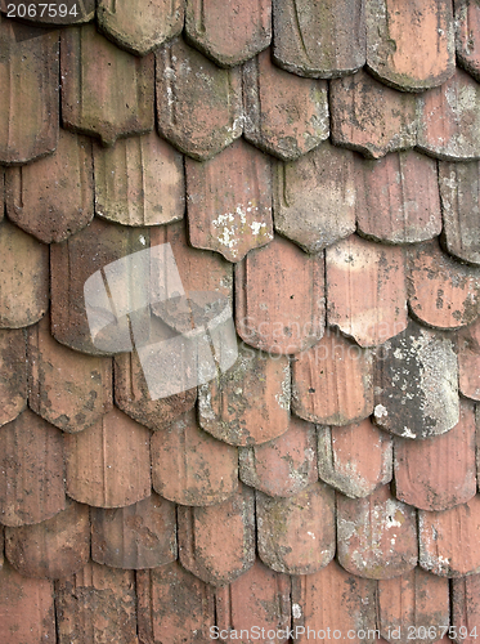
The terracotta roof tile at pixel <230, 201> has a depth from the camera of 5.0 feet.
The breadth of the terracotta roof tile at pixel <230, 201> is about 0.5 feet.
